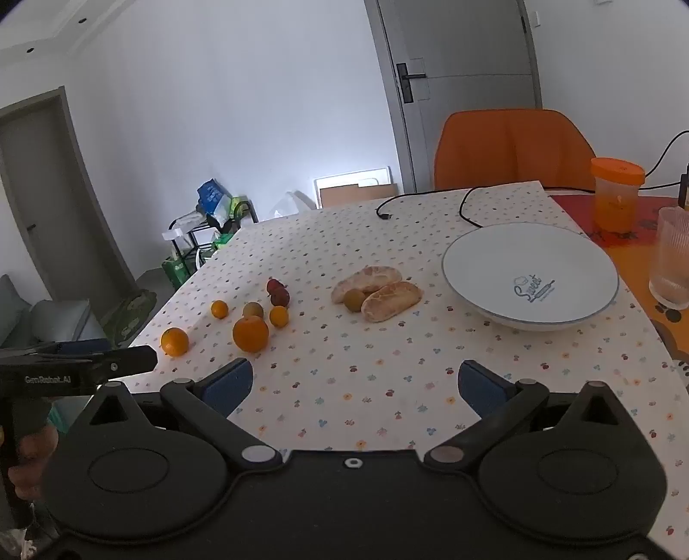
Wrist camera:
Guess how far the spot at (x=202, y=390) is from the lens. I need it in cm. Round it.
9 cm
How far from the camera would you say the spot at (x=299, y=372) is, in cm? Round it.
31 cm
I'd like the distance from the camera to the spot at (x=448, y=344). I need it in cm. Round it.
30 cm
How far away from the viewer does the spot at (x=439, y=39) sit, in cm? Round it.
130 cm
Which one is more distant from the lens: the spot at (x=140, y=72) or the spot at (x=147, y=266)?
the spot at (x=147, y=266)
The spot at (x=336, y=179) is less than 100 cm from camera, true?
no
